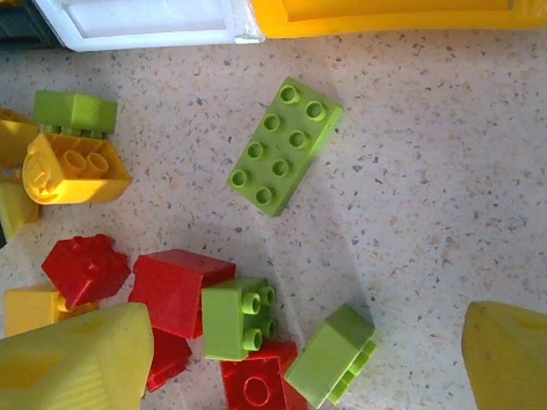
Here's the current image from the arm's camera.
Query: After mirroring the image top-to-bottom, on which side of the gripper, left or right, would the yellow brick at (34, 308) sit?
Result: left
Query: For the yellow brick at (34, 308) to be kept by the crop, which half of the frame should be trimmed off, right or left?
Result: right
